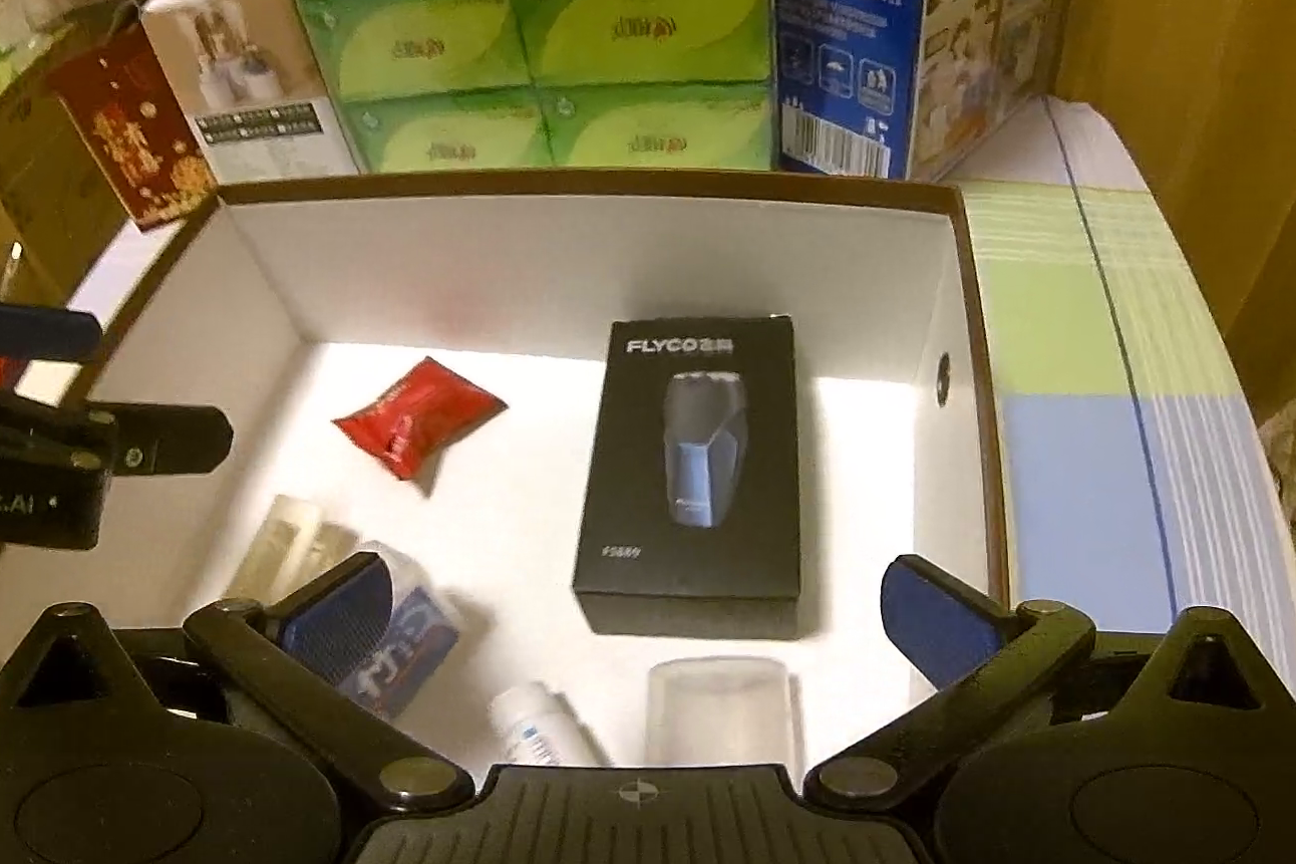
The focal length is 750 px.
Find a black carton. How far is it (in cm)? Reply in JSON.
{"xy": [691, 503], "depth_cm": 26.4}
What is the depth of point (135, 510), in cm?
28.1
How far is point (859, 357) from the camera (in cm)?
32.6
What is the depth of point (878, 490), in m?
0.305
